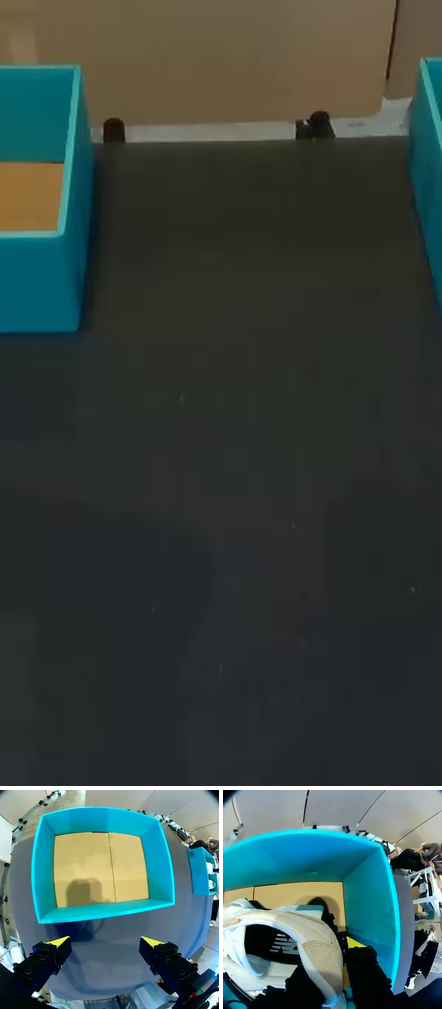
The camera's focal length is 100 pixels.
Depth estimate for the point at (135, 977), please. Give it in cm.
Answer: 42.0
Depth estimate for the point at (89, 949), please. Give it in cm.
Answer: 34.4
Depth estimate for the point at (103, 939), please. Give it in cm.
Answer: 35.4
Depth estimate for the point at (148, 870), please. Give it in cm.
Answer: 35.5
